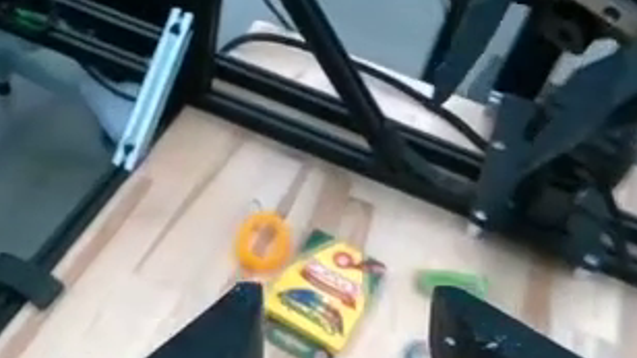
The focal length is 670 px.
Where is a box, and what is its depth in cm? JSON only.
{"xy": [323, 288], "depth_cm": 54.9}
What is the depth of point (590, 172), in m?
0.590
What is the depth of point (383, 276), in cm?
58.2
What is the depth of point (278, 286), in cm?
54.4
